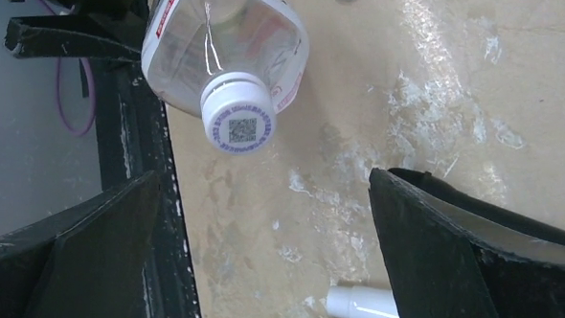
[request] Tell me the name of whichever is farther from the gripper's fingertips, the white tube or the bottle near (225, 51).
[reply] white tube
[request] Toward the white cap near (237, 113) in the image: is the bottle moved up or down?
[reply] down
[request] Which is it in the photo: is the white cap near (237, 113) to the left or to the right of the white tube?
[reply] left
